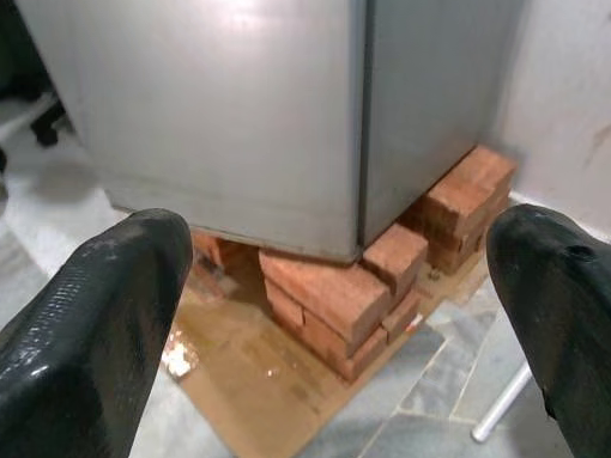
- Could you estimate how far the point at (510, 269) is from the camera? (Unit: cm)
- 9.3 centimeters.
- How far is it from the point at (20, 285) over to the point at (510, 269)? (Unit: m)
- 1.150 meters.
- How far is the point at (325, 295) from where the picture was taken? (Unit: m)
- 0.743 meters.
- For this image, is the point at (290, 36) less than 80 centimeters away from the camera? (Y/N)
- Y.
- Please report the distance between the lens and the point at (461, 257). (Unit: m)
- 0.953 meters.
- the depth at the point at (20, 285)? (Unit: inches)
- 40.9 inches.
